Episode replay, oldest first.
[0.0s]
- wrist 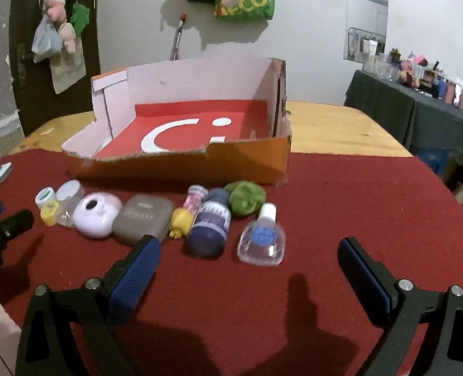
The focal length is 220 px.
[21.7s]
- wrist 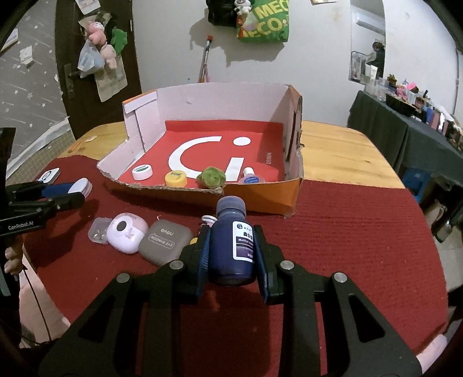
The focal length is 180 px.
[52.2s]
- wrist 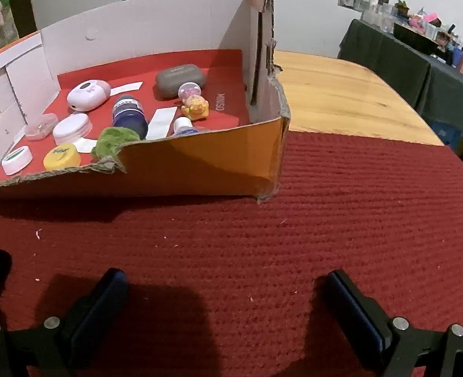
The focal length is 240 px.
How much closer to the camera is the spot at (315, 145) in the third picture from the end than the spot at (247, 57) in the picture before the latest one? 73.5 cm.
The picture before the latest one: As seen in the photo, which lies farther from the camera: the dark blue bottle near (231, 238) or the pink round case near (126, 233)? The pink round case.
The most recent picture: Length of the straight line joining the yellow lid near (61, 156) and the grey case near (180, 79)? About 13.3 cm.
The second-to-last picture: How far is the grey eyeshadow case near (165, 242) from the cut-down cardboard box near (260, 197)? About 10.1 cm.
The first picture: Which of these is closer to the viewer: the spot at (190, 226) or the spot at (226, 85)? The spot at (190, 226).
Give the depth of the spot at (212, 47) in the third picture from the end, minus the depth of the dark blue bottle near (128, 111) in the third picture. 97.6 cm.
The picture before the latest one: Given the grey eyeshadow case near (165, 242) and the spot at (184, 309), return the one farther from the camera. The grey eyeshadow case near (165, 242).
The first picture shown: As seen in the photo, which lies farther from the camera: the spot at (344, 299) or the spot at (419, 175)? The spot at (419, 175).
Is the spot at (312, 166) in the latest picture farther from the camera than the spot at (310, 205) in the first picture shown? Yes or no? No.
